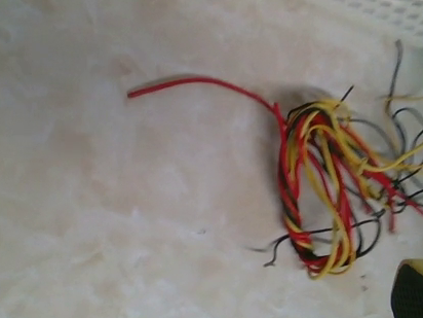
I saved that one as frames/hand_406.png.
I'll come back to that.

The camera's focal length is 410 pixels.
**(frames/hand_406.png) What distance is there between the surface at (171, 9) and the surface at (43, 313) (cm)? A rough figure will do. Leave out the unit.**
19

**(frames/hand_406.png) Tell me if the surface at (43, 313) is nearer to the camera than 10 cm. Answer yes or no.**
No.

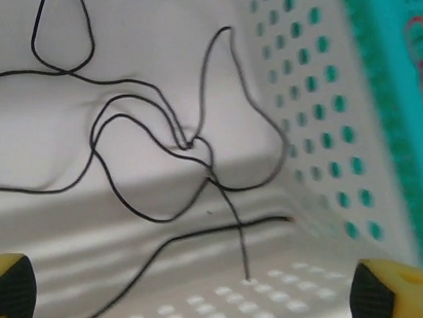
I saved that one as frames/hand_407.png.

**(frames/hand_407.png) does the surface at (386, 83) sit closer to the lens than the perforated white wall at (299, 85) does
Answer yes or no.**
Yes.

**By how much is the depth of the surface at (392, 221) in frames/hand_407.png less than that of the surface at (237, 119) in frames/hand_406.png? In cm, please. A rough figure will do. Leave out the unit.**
10

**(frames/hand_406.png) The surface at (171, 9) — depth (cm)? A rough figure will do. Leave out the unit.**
25

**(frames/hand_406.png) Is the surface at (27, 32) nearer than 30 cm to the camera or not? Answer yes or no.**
Yes.

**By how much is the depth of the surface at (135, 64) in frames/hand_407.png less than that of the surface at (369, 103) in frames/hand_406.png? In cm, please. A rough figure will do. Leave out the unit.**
10

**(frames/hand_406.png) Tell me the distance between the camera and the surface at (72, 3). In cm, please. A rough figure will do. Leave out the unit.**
22

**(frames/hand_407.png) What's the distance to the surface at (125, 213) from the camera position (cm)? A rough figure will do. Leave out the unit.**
22

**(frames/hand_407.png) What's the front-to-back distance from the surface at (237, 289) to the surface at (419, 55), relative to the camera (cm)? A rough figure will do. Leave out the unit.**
9

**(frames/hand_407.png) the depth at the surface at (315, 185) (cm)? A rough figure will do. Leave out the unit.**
22

